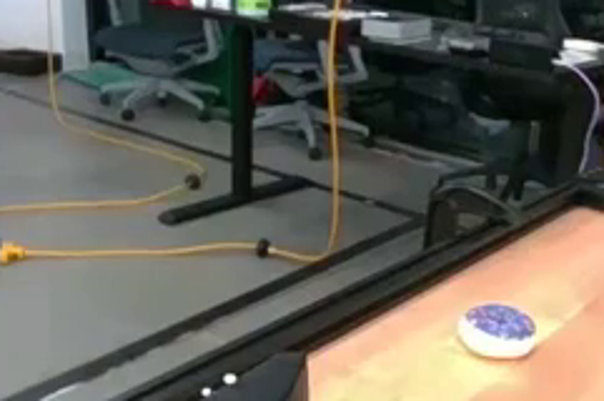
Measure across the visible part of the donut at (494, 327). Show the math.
True size: about 4.9 cm
Edge pixels: (459, 330), (535, 330)
Apparent size = 535 - 459 = 76 px
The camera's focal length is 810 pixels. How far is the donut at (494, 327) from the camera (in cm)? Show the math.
Depth = focal length * true size / apparent size = 810 * 4.9 / 76 = 52.2 cm
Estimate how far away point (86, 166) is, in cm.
348.8
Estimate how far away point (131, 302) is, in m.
2.40
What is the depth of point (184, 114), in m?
4.48
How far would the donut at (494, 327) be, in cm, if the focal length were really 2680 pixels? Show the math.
Depth = focal length * true size / apparent size = 2680 * 4.9 / 76 = 172.8 cm
